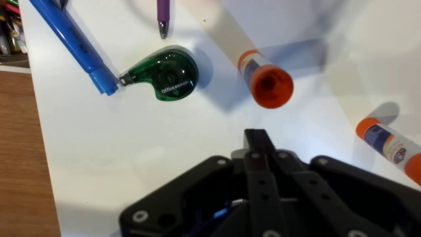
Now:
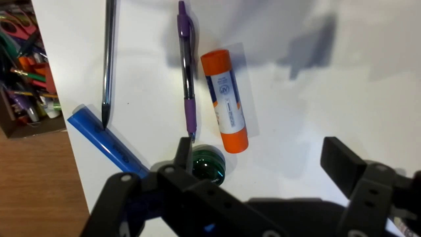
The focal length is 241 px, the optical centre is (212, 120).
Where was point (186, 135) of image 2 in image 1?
[157, 30]
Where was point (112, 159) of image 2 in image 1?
[67, 46]
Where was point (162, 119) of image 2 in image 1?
[130, 6]
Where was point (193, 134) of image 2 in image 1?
[164, 26]
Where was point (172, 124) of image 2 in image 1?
[141, 13]
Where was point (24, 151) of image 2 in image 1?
[3, 117]
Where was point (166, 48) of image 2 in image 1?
out of view
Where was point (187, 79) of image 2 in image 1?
out of view
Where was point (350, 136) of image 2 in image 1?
[341, 51]
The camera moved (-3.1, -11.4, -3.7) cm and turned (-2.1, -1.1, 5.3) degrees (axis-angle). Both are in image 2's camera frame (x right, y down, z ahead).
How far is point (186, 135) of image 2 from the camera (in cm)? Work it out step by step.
Same point in image 1: (157, 30)
Lens distortion: small
Without the rotation = (157, 30) rotated by (2.1, 1.1, -5.3) degrees = (153, 26)
Parallax in y = 26 - 135 = -109 px
Pixels from centre = 26 - 120 = -94 px
Depth = (focal length * move down - pixels from centre * move ahead) / parallax = (241 * (-11.4) - (-94) * (-3.7)) / (-109) = (-2747.4 - 347.8) / (-109) = -3095.2 / (-109) = 28.4 cm
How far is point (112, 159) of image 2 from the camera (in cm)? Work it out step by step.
Same point in image 1: (67, 46)
Lens distortion: small
Without the rotation = (67, 46) rotated by (2.1, 1.1, -5.3) degrees = (65, 51)
Parallax in y = 51 - 159 = -108 px
Pixels from centre = 51 - 120 = -69 px
Depth = (focal length * move down - pixels from centre * move ahead) / parallax = (241 * (-11.4) - (-69) * (-3.7)) / (-108) = (-2747.4 - 255.3) / (-108) = -3002.7 / (-108) = 27.8 cm
